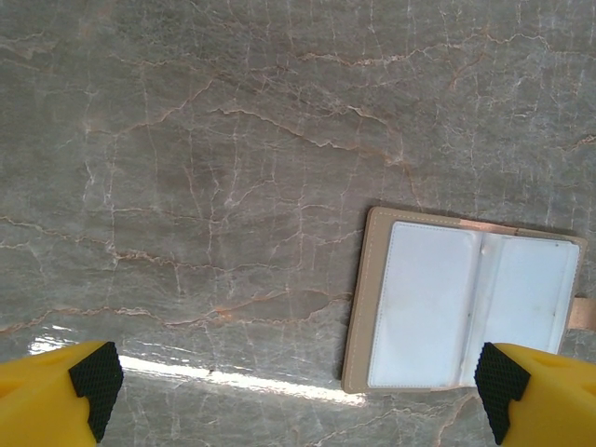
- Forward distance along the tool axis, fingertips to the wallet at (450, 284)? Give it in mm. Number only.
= 106
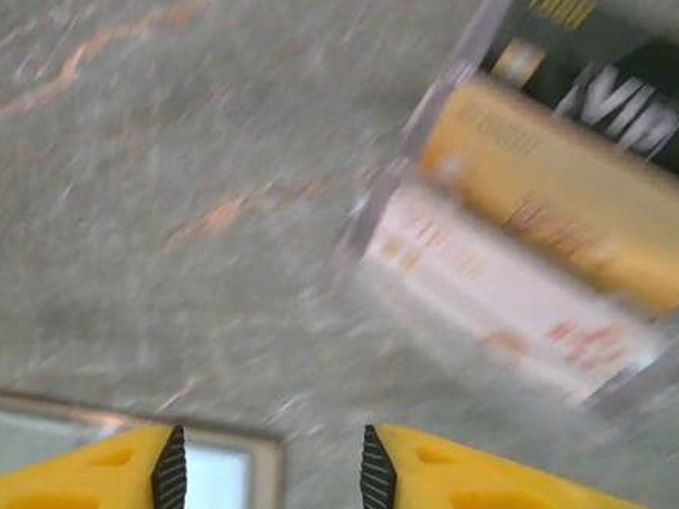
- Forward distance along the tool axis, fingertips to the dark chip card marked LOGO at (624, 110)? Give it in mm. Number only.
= 101
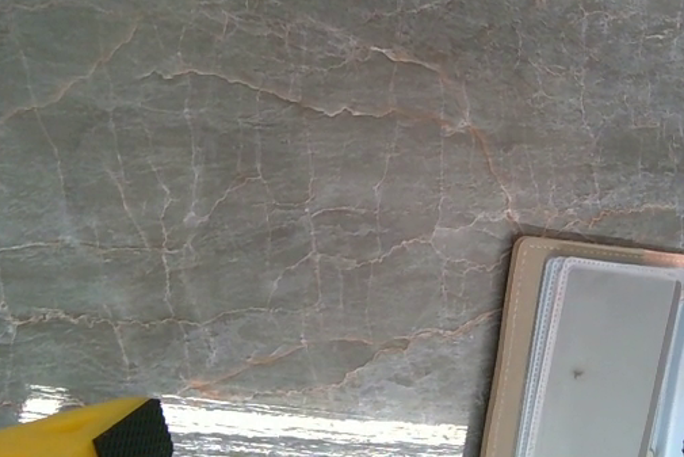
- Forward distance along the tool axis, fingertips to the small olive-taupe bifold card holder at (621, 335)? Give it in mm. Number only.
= 100
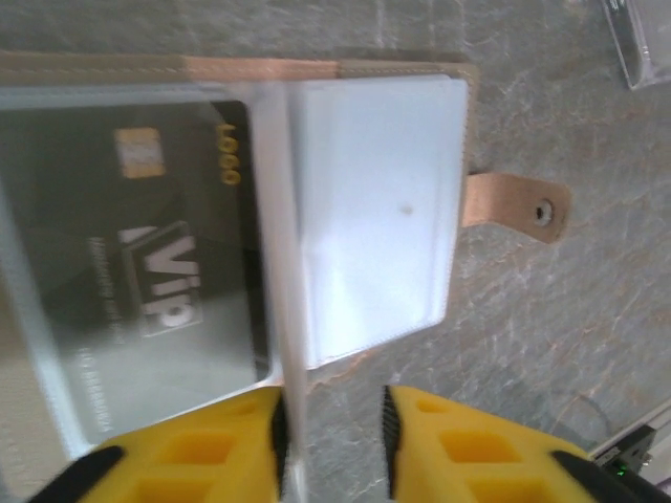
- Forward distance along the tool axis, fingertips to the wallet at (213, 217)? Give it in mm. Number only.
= 31
